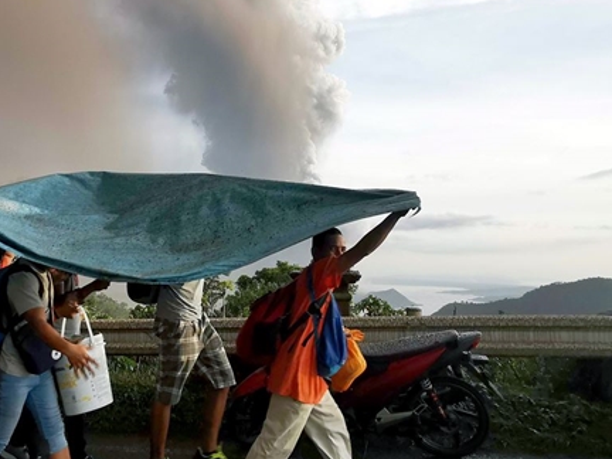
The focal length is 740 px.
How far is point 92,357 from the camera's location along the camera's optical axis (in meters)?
4.20

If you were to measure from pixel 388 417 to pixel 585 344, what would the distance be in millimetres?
1830

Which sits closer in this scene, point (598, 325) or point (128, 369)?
point (598, 325)

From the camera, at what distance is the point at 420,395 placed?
525cm

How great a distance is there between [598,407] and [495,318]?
107 cm

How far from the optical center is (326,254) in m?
4.11

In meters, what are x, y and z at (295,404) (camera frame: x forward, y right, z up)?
(4.00, -0.06, -0.94)

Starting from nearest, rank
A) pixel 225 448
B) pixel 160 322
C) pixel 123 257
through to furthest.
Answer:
pixel 123 257 < pixel 160 322 < pixel 225 448

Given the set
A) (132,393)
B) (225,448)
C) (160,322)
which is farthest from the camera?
(132,393)

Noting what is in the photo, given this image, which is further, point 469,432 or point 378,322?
point 378,322

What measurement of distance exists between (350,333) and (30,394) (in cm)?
192

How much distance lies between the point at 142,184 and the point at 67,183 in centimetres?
47

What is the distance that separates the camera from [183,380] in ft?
15.5

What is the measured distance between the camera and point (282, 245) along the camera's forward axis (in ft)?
12.6

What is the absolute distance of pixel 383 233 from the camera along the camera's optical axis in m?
3.91

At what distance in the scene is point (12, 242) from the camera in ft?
11.8

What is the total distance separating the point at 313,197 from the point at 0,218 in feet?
5.47

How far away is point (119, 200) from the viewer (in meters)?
4.64

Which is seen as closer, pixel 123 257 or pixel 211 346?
pixel 123 257

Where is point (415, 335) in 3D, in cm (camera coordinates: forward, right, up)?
(611, 90, -87)

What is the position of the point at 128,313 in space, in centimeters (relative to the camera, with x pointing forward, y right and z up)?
(1037, -250, -119)

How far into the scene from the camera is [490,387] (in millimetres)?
6008

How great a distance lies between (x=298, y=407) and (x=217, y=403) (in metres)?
1.07
